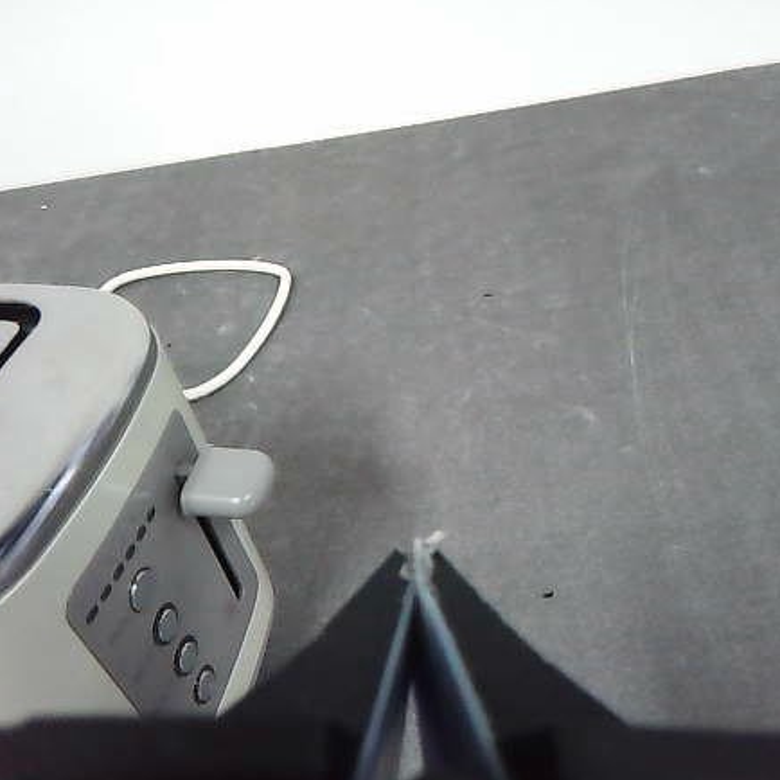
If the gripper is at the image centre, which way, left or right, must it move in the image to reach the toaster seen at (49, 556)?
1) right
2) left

2

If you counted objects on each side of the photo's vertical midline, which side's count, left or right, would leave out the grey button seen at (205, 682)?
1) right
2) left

1

